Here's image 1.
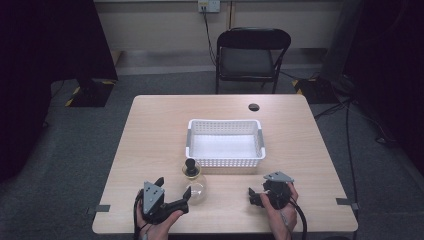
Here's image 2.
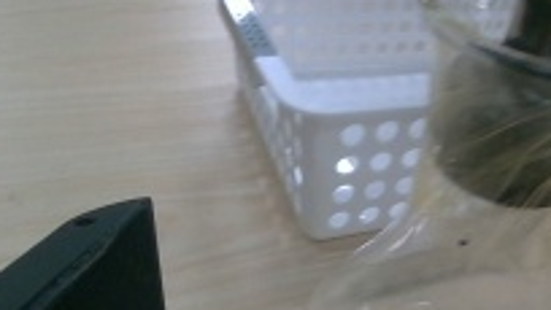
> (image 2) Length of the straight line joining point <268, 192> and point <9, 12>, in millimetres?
263
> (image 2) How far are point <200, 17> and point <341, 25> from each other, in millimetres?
131
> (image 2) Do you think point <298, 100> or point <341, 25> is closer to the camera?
point <298, 100>
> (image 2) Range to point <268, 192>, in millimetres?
291
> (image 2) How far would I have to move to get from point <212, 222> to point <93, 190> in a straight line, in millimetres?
59
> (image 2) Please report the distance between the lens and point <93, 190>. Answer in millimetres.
289
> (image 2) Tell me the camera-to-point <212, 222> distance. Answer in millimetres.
274
